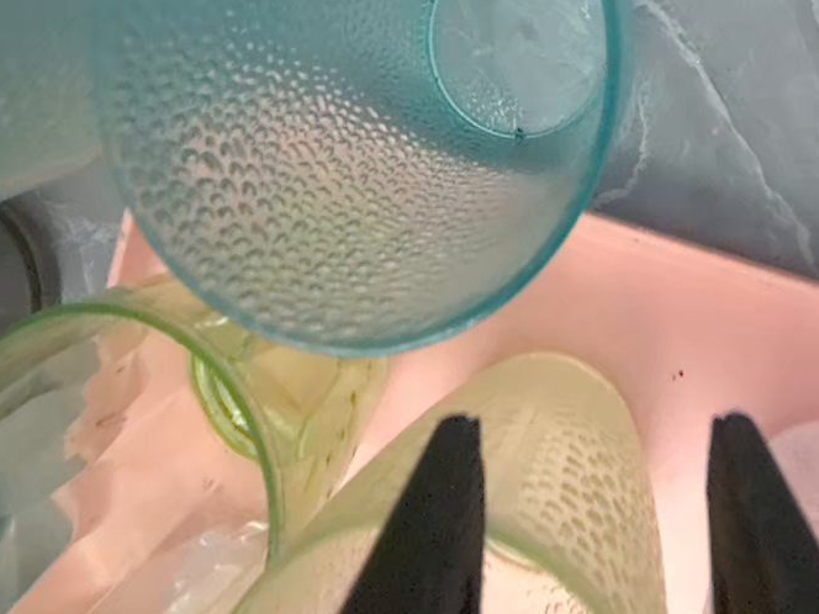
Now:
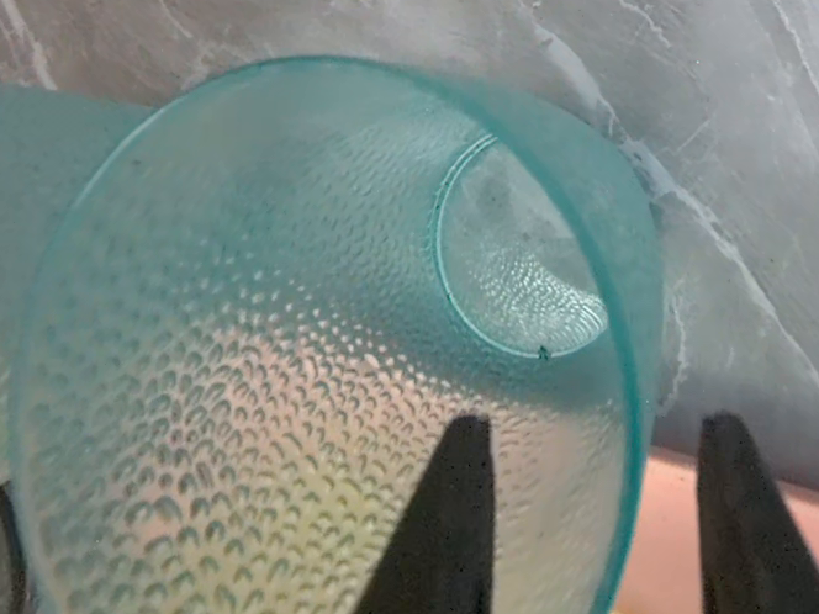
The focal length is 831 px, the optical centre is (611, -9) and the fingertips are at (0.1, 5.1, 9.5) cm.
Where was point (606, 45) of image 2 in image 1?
out of view
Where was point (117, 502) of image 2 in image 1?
[174, 143]
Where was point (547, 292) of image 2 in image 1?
[525, 85]
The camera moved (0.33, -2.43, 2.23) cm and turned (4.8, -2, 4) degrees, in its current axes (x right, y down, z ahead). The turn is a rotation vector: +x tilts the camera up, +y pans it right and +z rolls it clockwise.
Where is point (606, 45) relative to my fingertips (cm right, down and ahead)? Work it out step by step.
In image 1: out of view, so can't triangulate
Estimated depth ≈ 21.1 cm
Right of the camera = (x − centre x) × depth ÷ focal length = (606 − 611) × 21.1 ÷ 831 = -0.1 cm
Down from the camera = (y − centre y) × depth ÷ focal length = (45 − (-9)) × 21.1 ÷ 831 = 1.4 cm
From the fingertips = (right, down, depth) − fingertips = (-0.1, 1.4, 21.1) − (0.1, 5.1, 9.5) = (-0.2, -3.7, 11.6) cm
Is that point where the fingertips would close? no
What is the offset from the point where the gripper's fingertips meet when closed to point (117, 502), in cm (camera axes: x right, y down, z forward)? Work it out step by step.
In image 1: (174, 143)
Lens distortion: small
Without the rotation = (174, 143) rotated by (-4.8, 2, -4) degrees = (216, 242)
Shift in y = 242 − 502 = -260 px
Pixels from centre = 242 − (-9) = 251 px
Depth = (focal length × move down − pixels from centre × move ahead) ÷ shift = (831 × (-2.43) − 251 × 2.23) ÷ (-260) = (-2019.33 − 559.73) ÷ (-260) = -2579.06 ÷ (-260) = 9.9 cm
Right of the camera ≈ -5.9 cm
Down from the camera ≈ 5.7 cm
From the fingertips = (right, down, depth) − fingertips = (-5.9, 5.7, 9.9) − (0.1, 5.1, 9.5) = (-6.0, 0.6, 0.4) cm
Is that point where the fingertips would close? no
